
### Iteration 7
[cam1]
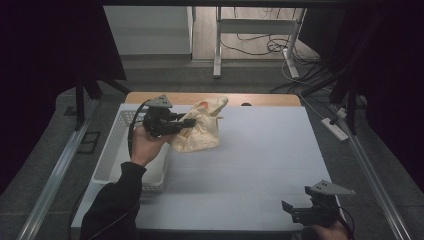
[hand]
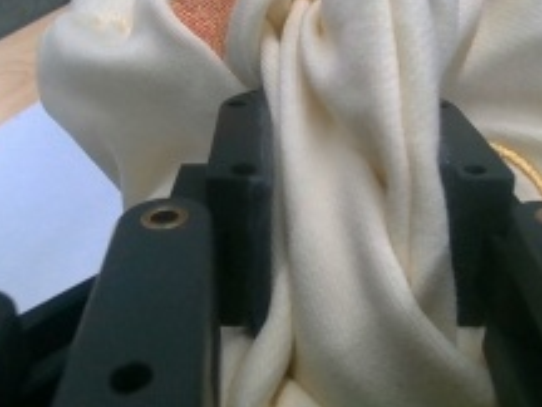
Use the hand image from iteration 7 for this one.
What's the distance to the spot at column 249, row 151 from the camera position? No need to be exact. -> approximately 89 mm
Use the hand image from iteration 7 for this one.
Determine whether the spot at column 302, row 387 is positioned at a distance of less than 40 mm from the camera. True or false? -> false

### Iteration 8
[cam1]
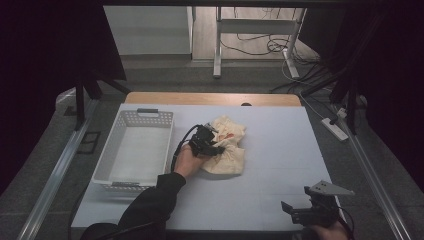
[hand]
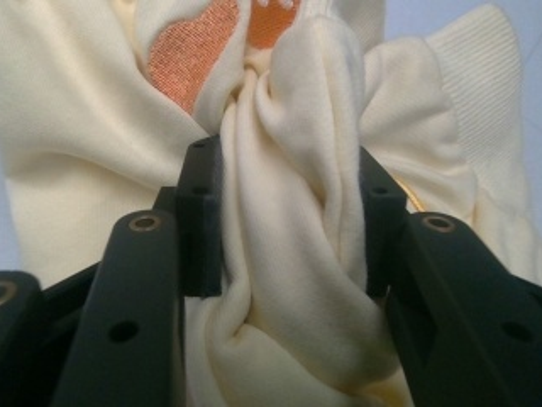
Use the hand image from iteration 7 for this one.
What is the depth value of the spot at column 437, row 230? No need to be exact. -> approximately 85 mm
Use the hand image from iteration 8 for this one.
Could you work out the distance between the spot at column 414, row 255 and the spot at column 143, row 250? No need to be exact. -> approximately 53 mm
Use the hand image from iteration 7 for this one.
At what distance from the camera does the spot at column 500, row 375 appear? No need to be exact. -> approximately 81 mm
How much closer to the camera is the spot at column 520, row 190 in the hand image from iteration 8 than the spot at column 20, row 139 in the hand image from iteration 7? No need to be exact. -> 198 mm
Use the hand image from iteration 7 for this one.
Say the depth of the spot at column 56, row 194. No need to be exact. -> approximately 336 mm
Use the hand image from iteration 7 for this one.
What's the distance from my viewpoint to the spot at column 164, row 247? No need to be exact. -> approximately 74 mm
